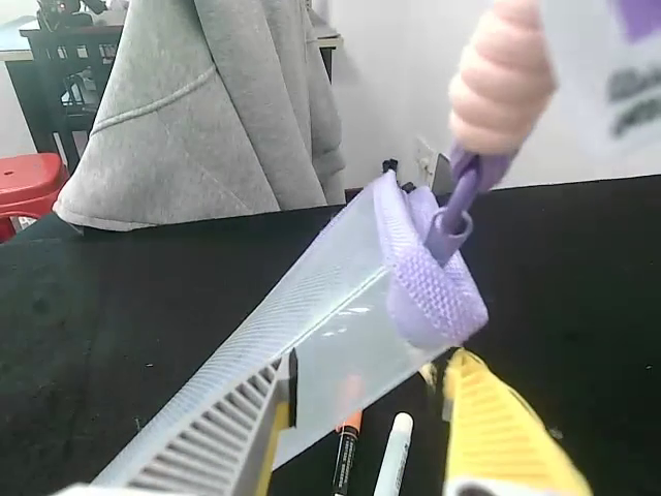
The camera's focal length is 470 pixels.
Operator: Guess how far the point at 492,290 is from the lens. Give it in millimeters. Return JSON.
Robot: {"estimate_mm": 377}
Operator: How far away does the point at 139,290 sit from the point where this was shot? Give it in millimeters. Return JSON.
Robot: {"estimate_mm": 366}
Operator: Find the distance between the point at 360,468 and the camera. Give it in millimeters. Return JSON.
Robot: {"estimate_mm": 260}
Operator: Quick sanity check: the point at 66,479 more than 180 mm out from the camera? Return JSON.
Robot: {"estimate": true}
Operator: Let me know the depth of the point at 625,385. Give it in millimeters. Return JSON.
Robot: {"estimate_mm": 310}
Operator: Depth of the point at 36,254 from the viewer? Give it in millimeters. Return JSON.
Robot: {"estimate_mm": 400}
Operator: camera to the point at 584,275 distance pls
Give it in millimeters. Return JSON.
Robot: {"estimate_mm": 396}
